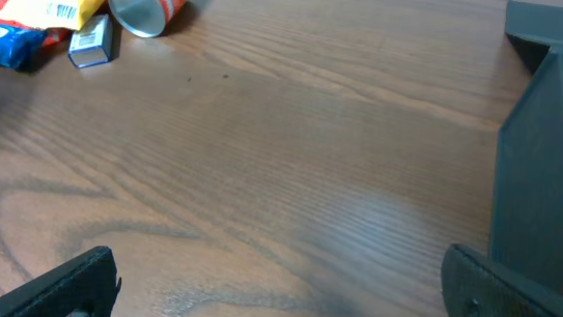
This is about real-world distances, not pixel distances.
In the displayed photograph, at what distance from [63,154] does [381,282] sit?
274 millimetres

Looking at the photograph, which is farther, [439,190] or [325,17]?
[325,17]

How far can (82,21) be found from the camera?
36.1 cm

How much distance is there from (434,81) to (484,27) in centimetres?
12.5

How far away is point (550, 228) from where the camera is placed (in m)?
0.153

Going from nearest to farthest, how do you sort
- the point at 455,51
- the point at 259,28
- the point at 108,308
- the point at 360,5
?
the point at 108,308
the point at 455,51
the point at 259,28
the point at 360,5

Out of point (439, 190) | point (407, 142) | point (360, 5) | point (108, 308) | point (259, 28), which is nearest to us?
point (108, 308)

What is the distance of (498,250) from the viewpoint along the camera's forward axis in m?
0.207

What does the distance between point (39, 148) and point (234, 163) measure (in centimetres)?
17.9

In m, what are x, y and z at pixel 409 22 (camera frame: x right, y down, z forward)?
(0.151, -0.161, 0.395)

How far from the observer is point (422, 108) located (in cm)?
30.4

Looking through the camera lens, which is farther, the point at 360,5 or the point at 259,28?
the point at 360,5

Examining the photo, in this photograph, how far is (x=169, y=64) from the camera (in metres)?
0.361

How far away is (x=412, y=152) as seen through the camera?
27.3 centimetres

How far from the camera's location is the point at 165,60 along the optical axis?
367mm

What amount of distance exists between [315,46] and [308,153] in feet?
0.507

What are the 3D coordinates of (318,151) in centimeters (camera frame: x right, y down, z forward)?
(3.1, -0.6, 27.8)

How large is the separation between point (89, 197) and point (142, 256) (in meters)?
0.073

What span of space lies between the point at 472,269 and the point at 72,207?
0.269 metres

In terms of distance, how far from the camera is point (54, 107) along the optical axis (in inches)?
12.82

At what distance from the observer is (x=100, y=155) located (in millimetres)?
284

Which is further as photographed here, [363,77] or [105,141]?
[363,77]

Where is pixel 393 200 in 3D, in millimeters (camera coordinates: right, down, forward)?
(81, 30, 247)
